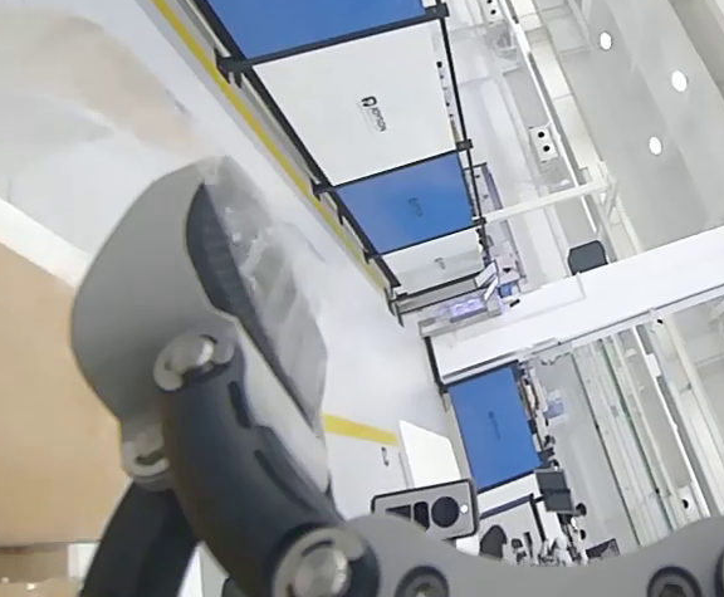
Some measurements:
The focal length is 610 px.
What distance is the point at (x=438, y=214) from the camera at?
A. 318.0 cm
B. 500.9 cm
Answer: B. 500.9 cm
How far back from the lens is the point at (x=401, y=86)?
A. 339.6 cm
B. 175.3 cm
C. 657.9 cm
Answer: A. 339.6 cm
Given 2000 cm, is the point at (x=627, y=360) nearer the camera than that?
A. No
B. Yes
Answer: B. Yes
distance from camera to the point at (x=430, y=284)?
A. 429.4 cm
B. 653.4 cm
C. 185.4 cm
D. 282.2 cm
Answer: B. 653.4 cm
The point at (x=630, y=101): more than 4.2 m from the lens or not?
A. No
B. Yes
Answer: B. Yes
